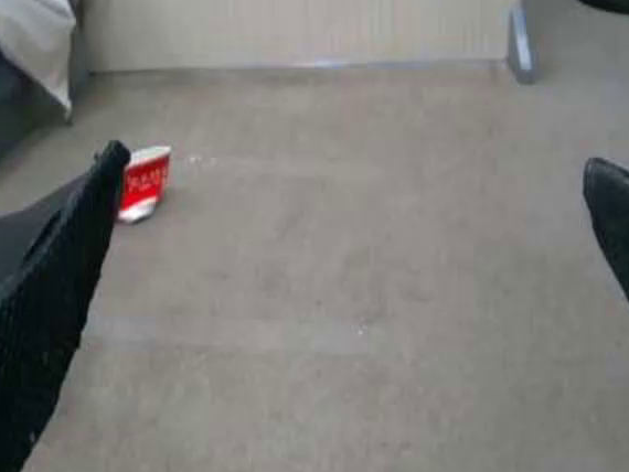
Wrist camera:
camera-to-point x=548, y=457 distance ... 22.4 in
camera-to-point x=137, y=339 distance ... 30.1 in
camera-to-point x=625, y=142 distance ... 39.9 in
